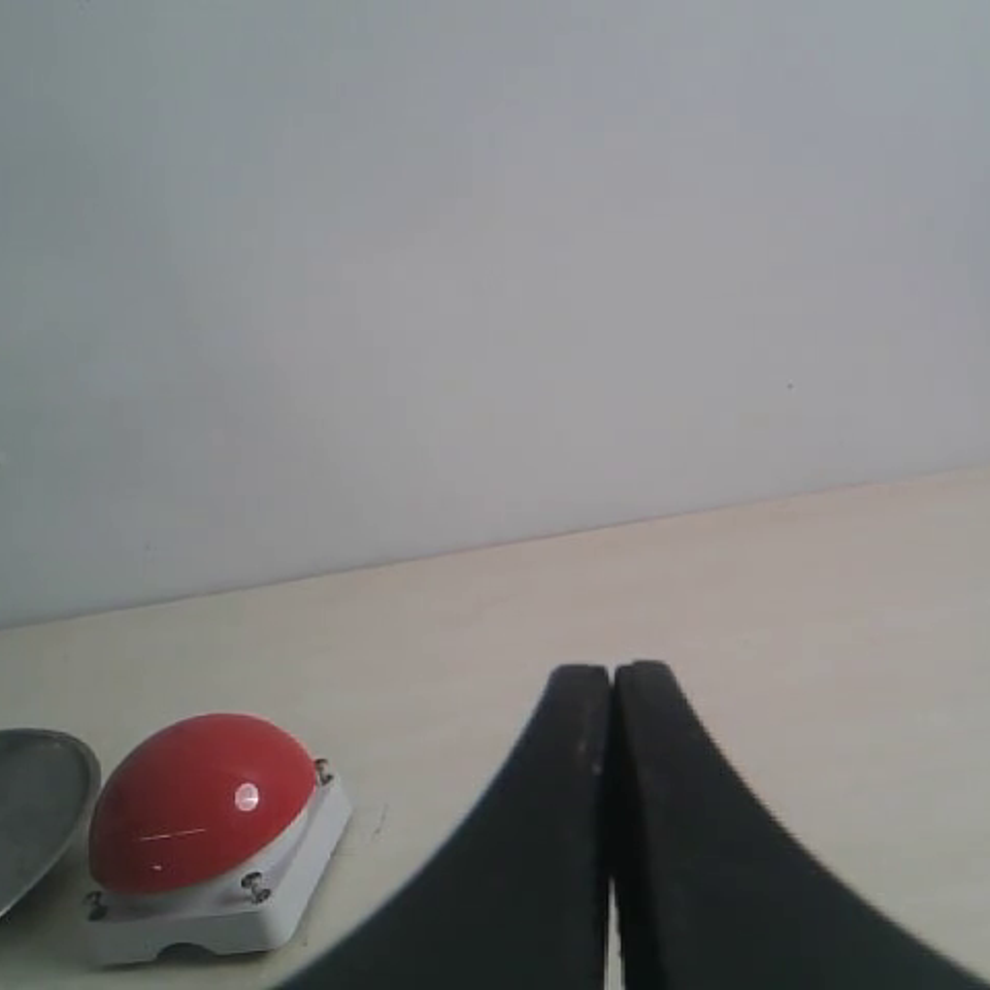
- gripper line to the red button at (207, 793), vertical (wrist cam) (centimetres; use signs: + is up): -19.6
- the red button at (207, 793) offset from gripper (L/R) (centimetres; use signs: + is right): -15.6
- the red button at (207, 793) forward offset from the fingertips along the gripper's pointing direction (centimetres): 23.7
